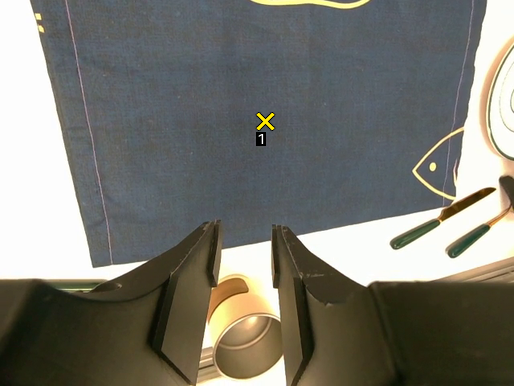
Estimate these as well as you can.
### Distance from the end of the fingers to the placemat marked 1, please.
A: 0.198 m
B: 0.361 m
A

